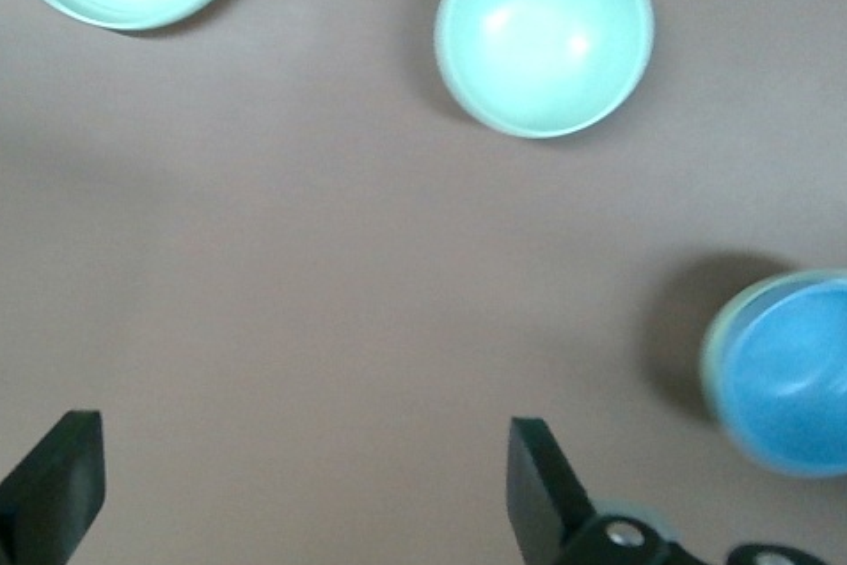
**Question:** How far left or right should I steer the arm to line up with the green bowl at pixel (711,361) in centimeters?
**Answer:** 25.8 cm right

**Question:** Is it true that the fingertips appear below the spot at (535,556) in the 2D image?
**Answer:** no

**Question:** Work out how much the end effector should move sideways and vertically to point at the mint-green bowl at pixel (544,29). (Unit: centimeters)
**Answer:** 15.0 cm right, then 15.1 cm up

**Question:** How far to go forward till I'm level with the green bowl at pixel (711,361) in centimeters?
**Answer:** roughly 30.1 cm

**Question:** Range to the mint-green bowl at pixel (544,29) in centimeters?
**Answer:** roughly 49.5 cm

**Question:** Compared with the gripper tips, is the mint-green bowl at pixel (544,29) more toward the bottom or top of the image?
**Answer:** top

